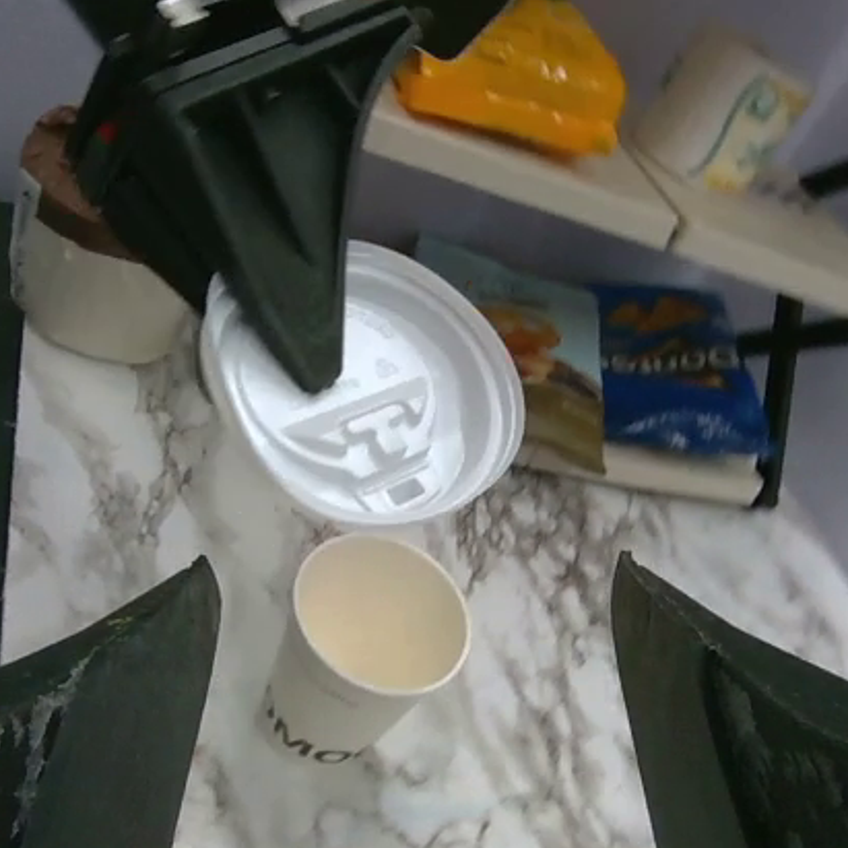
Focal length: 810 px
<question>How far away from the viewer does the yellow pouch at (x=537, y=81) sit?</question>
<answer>Estimated at 463 mm.</answer>
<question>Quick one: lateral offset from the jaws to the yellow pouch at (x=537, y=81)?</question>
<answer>Around 62 mm right.</answer>
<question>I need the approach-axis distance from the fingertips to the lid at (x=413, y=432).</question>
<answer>Something like 78 mm.</answer>
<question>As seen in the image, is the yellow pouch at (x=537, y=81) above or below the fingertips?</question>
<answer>In the image, the yellow pouch at (x=537, y=81) is above the fingertips.</answer>
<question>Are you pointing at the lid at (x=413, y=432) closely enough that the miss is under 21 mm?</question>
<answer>no</answer>
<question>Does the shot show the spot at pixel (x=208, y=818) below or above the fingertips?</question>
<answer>In the shot, the spot at pixel (x=208, y=818) is below the fingertips.</answer>
